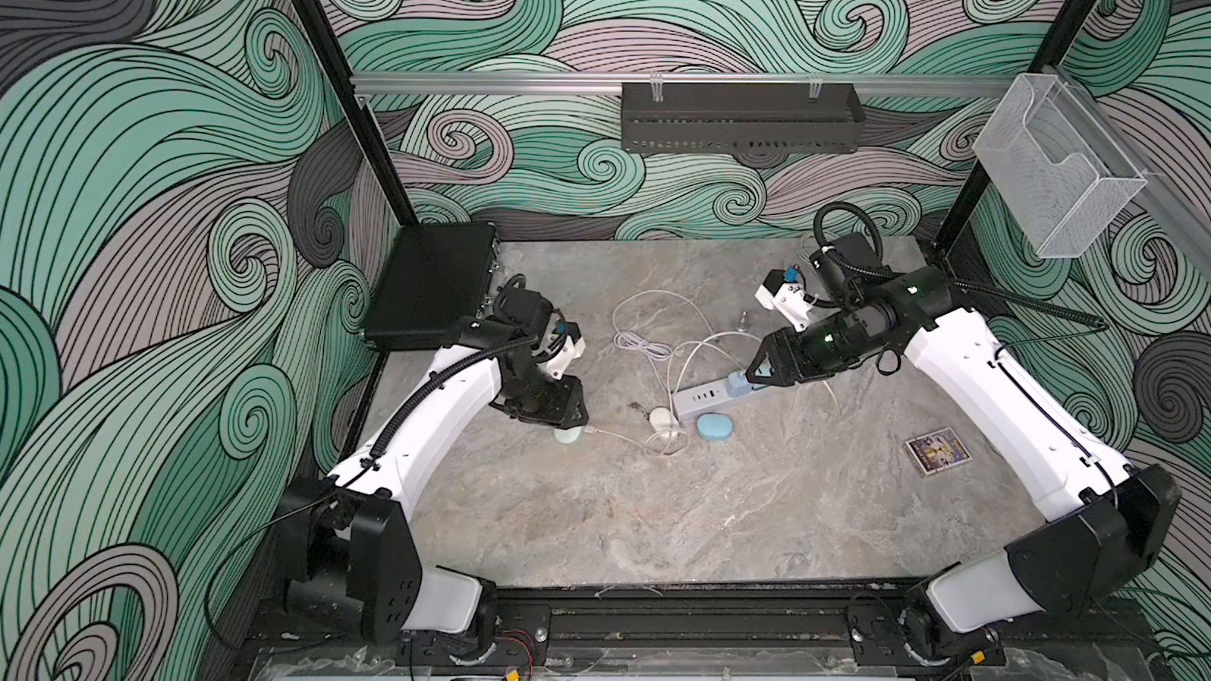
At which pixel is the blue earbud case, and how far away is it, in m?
(712, 427), 0.936 m
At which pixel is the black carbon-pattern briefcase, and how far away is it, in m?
(433, 284), 1.090 m
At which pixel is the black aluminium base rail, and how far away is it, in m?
(869, 627), 0.746 m
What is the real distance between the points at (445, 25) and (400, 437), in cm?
71.8
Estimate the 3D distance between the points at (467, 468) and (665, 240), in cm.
63.2
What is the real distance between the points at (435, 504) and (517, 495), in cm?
12.6
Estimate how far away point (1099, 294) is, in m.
0.85
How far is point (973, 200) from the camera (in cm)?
115.4
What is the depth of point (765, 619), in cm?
77.2
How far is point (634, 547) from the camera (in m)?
0.83
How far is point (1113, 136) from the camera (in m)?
0.79
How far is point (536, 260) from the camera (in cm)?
121.3
